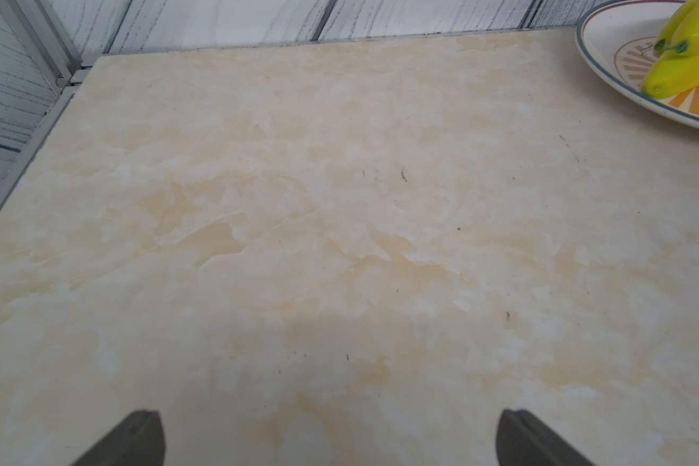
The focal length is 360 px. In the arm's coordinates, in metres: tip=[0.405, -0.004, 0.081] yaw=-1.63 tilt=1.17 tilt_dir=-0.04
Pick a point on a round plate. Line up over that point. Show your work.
Round plate: at (596, 60)
Where the gripper would land: (320, 460)
Offset right in the picture ≈ 0.229 m
Offset up in the picture ≈ 0.254 m
Picture right, in the arm's axes = (cos(yaw), sin(yaw)) = (cos(-1.63), sin(-1.63)) = (-0.059, -0.998)
Picture up, in the arm's axes = (-sin(yaw), cos(yaw)) = (0.998, -0.059)
Move = offset right × picture right + offset up × picture up = 0.229 × (-0.059, -0.998) + 0.254 × (0.998, -0.059) = (0.240, -0.244) m
Target = tip + move = (0.405, -0.004) + (0.240, -0.244) = (0.645, -0.248) m
Distance to move = √(0.240² + (-0.244)²) = 0.342 m
Already lined up (within 0.02 m)? 0.342 ≥ 0.02, so no
